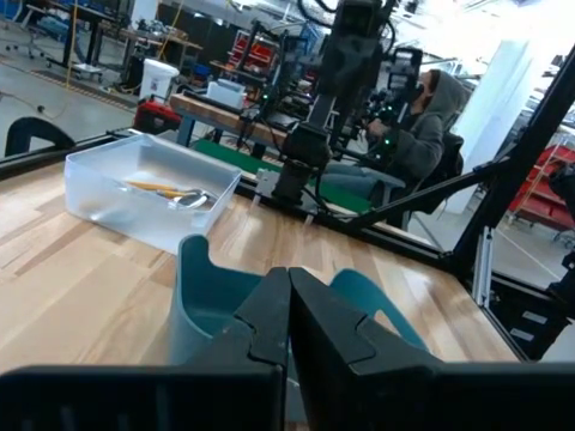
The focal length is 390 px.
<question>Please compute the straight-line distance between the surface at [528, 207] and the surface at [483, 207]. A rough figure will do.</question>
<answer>around 635 cm</answer>
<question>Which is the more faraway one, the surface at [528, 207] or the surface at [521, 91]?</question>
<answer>the surface at [528, 207]</answer>
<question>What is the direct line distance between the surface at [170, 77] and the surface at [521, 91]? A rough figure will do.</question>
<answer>around 402 cm</answer>
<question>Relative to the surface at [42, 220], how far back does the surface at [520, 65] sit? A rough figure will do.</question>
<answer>around 420 cm</answer>
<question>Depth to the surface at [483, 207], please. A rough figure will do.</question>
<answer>around 75 cm</answer>
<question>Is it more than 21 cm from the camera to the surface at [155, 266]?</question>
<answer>yep</answer>
